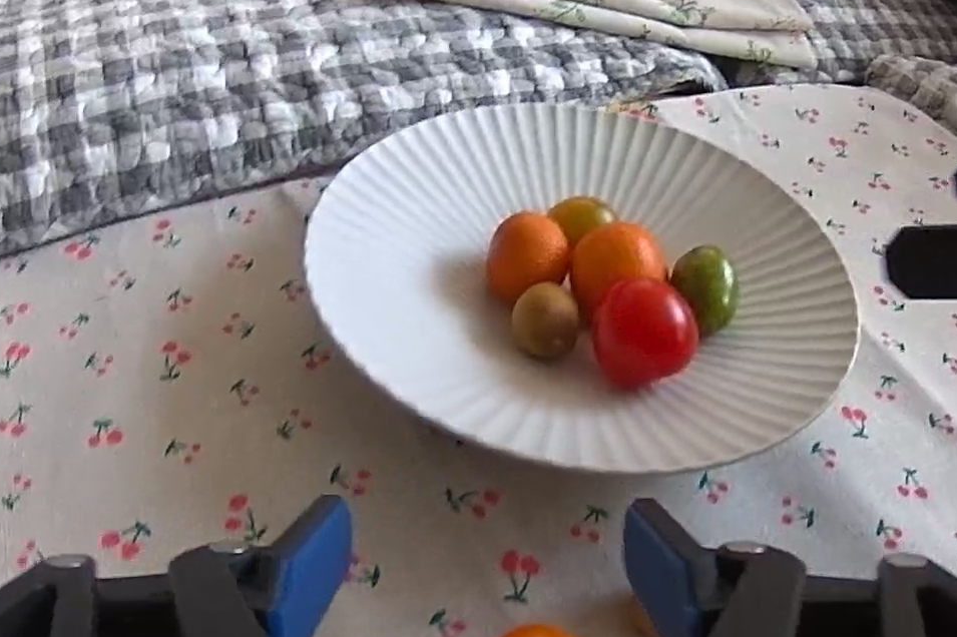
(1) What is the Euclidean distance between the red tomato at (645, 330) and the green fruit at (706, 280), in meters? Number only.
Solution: 0.045
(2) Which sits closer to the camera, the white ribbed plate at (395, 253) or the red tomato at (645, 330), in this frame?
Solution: red tomato
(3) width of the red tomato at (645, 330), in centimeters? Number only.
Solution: 3.6
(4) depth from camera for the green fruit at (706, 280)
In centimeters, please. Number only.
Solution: 27.5
